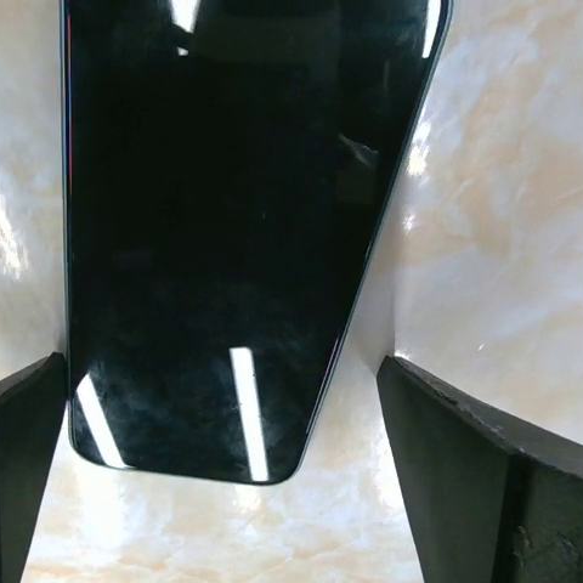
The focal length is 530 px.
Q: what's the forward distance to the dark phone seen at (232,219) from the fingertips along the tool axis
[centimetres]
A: about 1.3 cm
